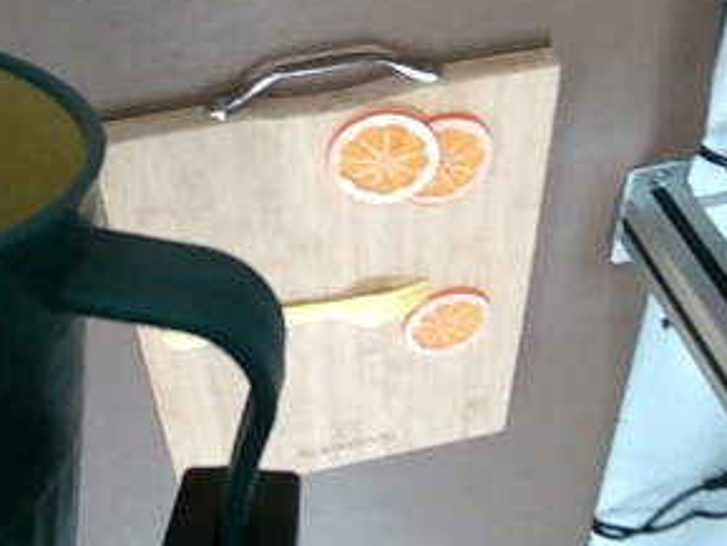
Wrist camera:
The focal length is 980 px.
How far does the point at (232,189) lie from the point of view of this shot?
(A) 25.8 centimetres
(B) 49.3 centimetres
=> B
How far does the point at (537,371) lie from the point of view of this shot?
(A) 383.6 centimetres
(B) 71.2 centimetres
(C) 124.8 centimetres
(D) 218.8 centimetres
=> B
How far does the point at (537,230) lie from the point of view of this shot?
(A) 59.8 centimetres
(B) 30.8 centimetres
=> A
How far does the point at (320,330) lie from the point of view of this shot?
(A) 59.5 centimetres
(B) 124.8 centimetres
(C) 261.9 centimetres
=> A
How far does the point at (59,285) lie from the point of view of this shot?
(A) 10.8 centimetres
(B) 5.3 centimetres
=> A
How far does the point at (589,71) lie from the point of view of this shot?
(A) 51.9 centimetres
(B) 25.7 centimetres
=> A
